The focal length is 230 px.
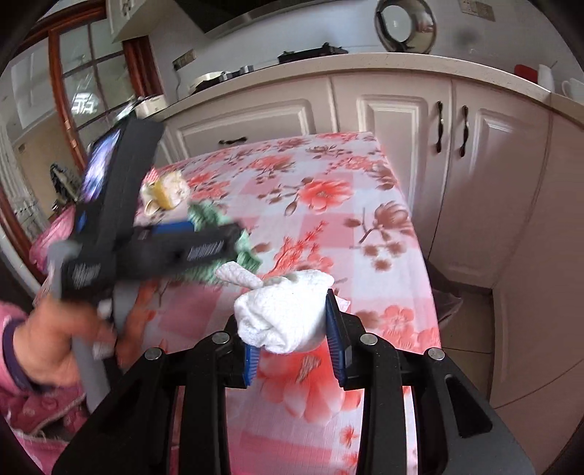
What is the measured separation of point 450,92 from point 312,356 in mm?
559

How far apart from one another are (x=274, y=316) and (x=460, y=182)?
0.599 m

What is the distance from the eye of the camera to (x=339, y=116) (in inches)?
19.74

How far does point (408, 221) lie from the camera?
0.720 ft

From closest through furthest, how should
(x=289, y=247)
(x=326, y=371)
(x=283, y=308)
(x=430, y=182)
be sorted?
(x=283, y=308) < (x=326, y=371) < (x=289, y=247) < (x=430, y=182)

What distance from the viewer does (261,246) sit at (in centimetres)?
23.3

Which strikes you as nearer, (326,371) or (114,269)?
(114,269)

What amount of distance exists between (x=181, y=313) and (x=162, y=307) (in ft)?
0.093

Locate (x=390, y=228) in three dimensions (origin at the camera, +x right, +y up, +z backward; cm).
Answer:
(9.8, 1.3, -21.6)

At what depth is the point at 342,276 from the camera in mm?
185

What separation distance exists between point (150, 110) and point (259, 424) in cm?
169.4

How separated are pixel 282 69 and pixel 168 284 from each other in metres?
0.535

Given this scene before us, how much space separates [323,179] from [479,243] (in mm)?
576

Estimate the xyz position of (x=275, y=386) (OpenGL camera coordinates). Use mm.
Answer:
(-13, -95, -126)

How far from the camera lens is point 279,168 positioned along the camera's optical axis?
1.258 ft

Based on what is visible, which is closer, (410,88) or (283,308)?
(283,308)

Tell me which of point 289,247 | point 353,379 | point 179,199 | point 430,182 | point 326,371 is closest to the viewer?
point 353,379

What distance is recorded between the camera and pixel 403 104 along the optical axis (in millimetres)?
406

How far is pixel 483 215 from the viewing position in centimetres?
46.6

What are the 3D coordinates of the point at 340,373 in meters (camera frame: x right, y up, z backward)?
(0.017, -0.047, -0.069)

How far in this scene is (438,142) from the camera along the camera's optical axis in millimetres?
416

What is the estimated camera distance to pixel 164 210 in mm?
361

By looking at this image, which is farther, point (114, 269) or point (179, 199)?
point (179, 199)
